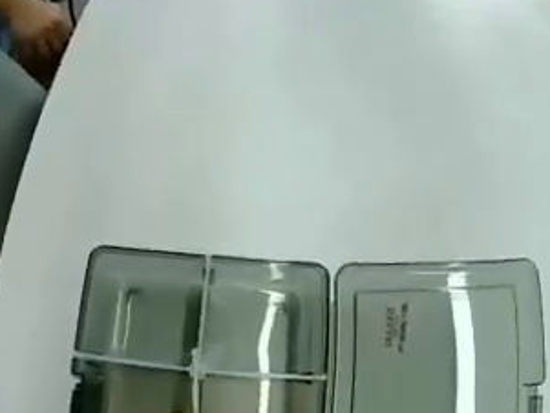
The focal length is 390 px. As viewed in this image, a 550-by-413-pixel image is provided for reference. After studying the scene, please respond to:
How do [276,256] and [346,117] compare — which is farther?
[346,117]

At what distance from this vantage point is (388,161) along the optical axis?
0.913 feet

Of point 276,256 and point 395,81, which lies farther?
point 395,81

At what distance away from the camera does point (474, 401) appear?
157 mm

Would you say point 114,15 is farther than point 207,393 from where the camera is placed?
Yes

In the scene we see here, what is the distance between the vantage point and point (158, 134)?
0.255 meters

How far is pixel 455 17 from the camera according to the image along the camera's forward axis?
0.405 meters

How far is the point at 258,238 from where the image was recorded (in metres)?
0.234

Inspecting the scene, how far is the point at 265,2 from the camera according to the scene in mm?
342

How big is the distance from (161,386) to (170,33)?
277mm

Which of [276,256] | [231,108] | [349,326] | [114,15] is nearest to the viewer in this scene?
[349,326]

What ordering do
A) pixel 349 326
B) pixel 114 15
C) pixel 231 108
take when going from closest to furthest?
pixel 349 326
pixel 231 108
pixel 114 15

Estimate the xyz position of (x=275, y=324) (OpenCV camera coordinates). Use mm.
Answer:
(1, 64, 206)

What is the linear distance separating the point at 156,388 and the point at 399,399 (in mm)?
127

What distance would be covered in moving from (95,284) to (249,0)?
0.303 metres

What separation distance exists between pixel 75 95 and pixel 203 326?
20.0cm

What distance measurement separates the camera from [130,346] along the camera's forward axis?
190mm

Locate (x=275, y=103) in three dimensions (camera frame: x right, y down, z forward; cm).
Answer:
(0.2, -7.7, 28.3)

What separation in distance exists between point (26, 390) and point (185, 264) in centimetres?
12.3

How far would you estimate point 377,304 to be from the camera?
18.4 cm

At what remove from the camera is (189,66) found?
0.288m

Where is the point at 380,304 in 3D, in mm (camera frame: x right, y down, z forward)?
(55, 47, 184)

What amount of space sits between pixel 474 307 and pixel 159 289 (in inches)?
6.82
